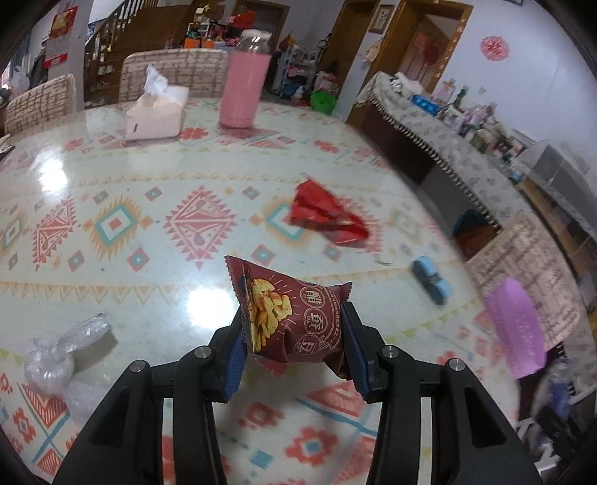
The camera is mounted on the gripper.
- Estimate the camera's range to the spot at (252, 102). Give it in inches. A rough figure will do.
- About 13 in from the camera.
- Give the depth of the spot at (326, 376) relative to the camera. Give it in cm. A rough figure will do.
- About 15 cm.
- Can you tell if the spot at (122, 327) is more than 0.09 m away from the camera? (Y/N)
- Y
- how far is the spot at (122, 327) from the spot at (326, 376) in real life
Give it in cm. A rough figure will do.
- That's roughly 16 cm.
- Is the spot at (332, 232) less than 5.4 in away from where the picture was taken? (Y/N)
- N
